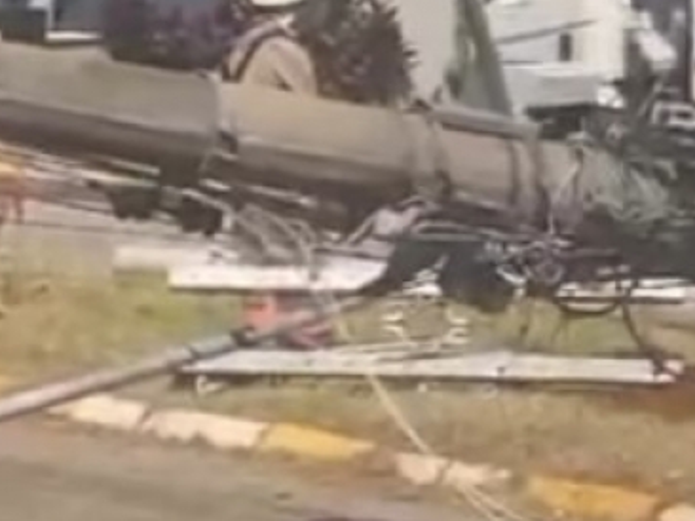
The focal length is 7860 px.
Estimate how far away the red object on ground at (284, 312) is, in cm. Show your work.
Opposite edges: (242, 320), (333, 327)
Real span ≈ 22.4 cm
Span in the image = sqrt((333 - 242)^2 + (327 - 320)^2) = 91 px
Distance = focal length * real span / span in the image = 7860 * 22.4 / 91 = 1934.8 cm
